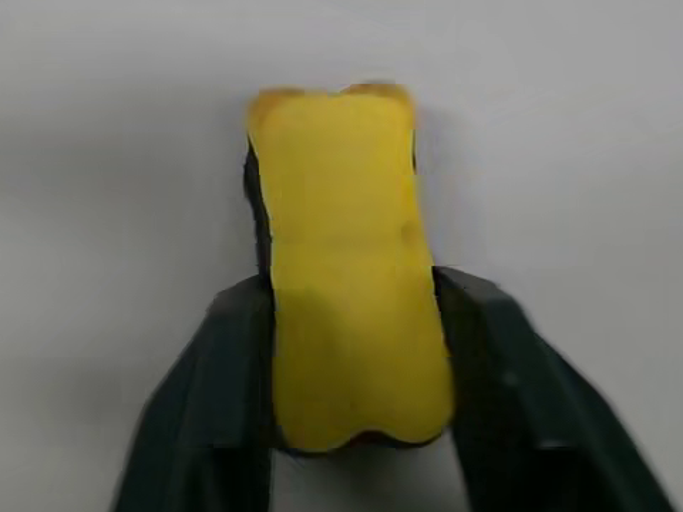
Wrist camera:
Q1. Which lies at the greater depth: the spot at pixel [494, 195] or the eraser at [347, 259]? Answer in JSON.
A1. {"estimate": "spot at pixel [494, 195]"}

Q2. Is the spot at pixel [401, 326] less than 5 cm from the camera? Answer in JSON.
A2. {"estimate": false}

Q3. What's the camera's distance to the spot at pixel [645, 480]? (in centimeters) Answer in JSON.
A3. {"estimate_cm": 6.4}

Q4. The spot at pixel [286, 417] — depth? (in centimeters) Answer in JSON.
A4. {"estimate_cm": 8.9}

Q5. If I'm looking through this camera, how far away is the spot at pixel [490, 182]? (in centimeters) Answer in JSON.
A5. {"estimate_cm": 12.8}

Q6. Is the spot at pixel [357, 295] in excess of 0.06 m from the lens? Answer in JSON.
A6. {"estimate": true}

